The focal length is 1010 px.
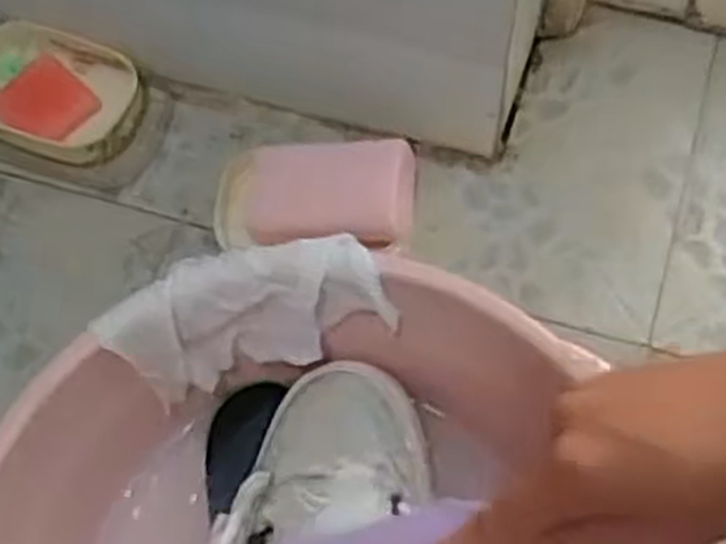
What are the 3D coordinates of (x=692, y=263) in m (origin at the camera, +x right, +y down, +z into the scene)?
(0.204, -0.005, 0.624)

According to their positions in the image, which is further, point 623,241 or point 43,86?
point 43,86

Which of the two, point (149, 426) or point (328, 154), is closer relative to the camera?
point (149, 426)

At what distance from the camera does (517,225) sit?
63.6cm

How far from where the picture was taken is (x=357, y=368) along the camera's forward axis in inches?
21.07

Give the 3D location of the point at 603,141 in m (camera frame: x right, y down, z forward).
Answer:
(0.158, -0.086, 0.663)

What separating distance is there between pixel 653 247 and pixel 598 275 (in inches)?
1.65

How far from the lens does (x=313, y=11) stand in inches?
22.85

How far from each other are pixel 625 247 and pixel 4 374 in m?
0.391

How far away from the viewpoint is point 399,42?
58.3 centimetres

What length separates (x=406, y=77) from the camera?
1.993 feet

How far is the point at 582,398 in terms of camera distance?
355mm

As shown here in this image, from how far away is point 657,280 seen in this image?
618 millimetres

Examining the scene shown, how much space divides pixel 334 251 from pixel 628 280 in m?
0.223

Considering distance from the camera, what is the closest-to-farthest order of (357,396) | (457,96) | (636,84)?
(357,396), (457,96), (636,84)

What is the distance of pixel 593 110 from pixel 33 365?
39.6cm

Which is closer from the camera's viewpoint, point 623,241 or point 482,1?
point 482,1

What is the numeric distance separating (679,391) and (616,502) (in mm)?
44

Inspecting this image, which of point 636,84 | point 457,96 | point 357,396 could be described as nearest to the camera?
point 357,396

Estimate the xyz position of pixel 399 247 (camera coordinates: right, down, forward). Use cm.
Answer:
(2.2, -1.5, 61.1)

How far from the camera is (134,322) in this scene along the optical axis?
47.5 centimetres

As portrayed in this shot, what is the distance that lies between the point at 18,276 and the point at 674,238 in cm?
41.7

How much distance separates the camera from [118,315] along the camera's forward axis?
473 millimetres
